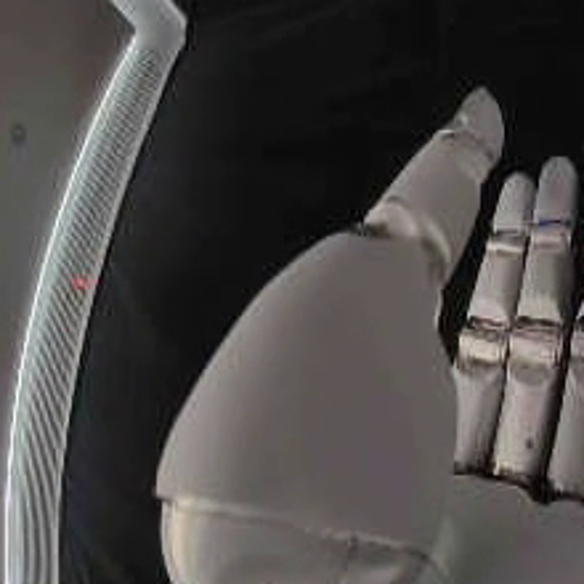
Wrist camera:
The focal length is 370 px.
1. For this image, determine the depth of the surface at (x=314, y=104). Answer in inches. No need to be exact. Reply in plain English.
34 inches.
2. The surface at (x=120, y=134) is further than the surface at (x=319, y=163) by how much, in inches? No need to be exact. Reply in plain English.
24 inches more distance.
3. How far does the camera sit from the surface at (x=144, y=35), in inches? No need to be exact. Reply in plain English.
I'd say 59 inches.
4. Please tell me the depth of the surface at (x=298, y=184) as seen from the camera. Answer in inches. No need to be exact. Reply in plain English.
Estimated at 33 inches.
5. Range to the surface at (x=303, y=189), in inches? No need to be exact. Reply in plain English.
Close to 32 inches.
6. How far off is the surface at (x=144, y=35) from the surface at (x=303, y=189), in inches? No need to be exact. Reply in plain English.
Estimated: 49 inches.
